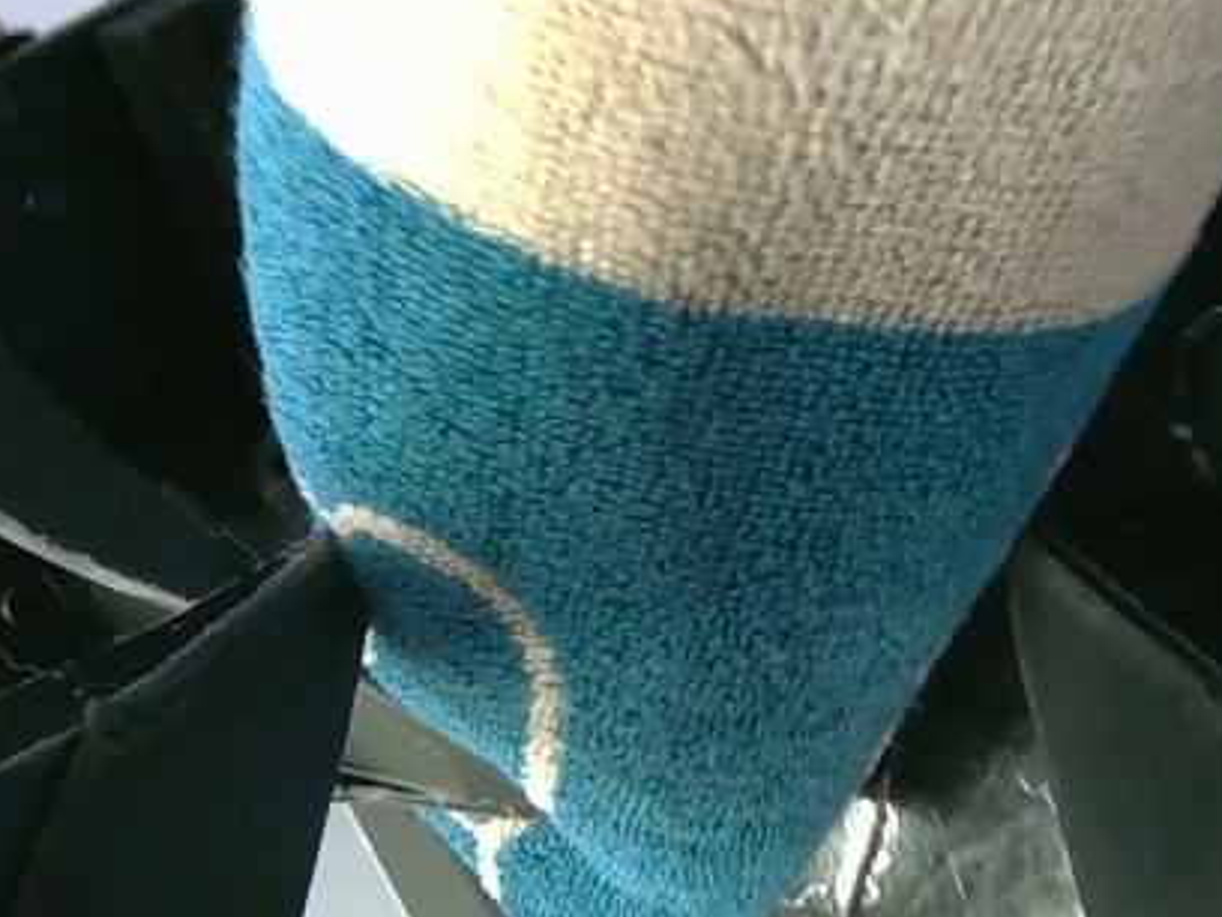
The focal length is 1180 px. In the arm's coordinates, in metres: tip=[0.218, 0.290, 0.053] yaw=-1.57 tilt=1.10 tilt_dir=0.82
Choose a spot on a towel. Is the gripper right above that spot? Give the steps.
Towel: at (759, 67)
Going straight down, the gripper lands at: (934, 500)
Error right in the picture ≈ 0.051 m, after correcting for the viewing angle (in raw pixels, the point is left of the landing spot)
Error up in the picture ≈ 0.056 m
Picture right, in the arm's axes = (cos(yaw), sin(yaw)) = (cos(-1.57), sin(-1.57)) = (0.001, -1.000)
Picture up, in the arm's axes = (-sin(yaw), cos(yaw)) = (1.000, 0.001)
Move = error right × picture right + error up × picture up = 0.051 × (0.001, -1.000) + 0.056 × (1.000, 0.001) = (0.056, -0.051) m
New position = tip + move = (0.218, 0.290) + (0.056, -0.051) = (0.274, 0.239) m
Distance to move = √(0.056² + (-0.051)²) = 0.076 m
Lined up (within 0.02 m)? 0.076 ≥ 0.02, so no
